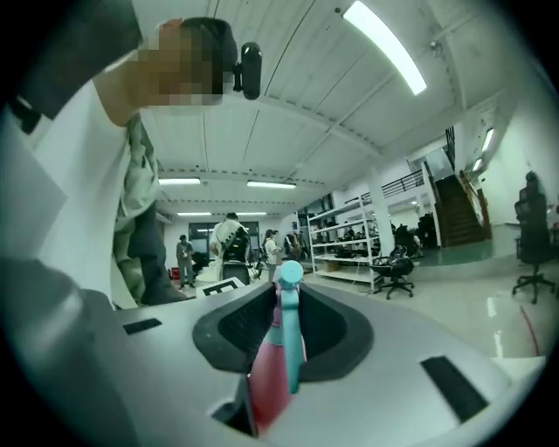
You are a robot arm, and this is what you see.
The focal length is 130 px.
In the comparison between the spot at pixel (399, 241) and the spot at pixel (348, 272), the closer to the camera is the spot at pixel (399, 241).
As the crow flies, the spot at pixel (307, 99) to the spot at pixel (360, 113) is 0.90 metres.
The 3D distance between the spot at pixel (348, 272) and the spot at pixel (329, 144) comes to 2.90 metres.
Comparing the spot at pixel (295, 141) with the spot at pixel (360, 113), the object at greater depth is the spot at pixel (295, 141).
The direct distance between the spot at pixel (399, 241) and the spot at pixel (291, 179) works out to 2.84 metres.
